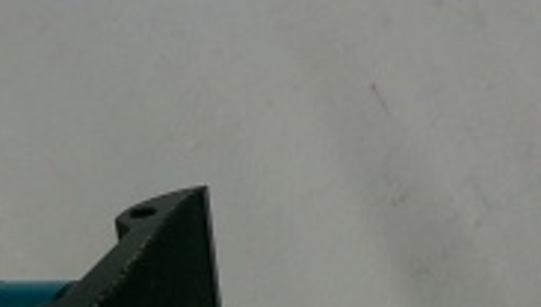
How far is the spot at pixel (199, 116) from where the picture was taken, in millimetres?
Roughly 259 millimetres.
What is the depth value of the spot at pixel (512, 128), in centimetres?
Roughly 23.3 centimetres.
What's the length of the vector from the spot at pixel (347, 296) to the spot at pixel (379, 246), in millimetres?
Roughly 22 millimetres.
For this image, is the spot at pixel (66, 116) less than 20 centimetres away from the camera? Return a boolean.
False
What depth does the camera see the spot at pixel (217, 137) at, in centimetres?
Roughly 25.6 centimetres.
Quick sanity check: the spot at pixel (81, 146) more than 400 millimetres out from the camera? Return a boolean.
False
